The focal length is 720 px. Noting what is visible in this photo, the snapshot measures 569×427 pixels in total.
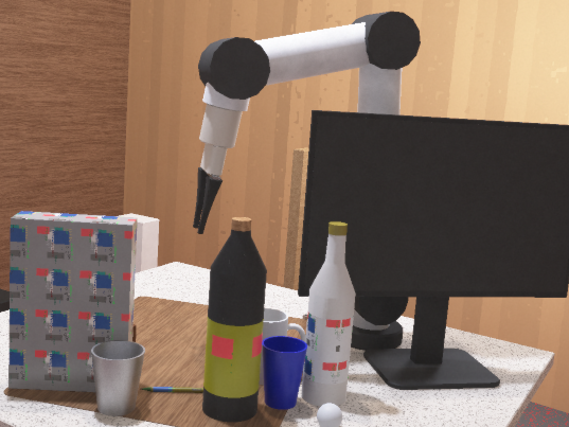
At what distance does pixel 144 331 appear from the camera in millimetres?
1474

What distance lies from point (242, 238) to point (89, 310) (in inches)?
11.11

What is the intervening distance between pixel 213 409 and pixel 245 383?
2.61 inches

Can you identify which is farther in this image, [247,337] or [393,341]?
[393,341]

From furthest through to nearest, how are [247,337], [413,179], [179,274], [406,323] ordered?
[179,274] > [406,323] > [413,179] > [247,337]

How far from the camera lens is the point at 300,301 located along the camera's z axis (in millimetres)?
1753

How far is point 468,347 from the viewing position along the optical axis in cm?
153.4

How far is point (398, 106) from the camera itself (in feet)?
4.653

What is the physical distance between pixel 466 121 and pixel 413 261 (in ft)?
0.889

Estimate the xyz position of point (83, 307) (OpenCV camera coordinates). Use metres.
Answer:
(-0.323, 0.151, 1.155)

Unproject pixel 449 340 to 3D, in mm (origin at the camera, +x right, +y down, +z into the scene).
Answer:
(352, 271, 1563)

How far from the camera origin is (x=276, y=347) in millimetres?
1217

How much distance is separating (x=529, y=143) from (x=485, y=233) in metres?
0.184

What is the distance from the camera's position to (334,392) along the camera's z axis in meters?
1.202

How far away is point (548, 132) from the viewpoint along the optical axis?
4.416 feet

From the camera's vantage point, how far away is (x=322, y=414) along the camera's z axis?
1.112 meters

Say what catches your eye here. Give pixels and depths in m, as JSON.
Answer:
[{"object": "monitor", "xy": [442, 221], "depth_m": 1.334}, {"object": "bottle", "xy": [234, 327], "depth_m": 1.093}, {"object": "ball", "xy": [330, 416], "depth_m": 1.108}, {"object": "cup", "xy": [282, 370], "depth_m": 1.157}]
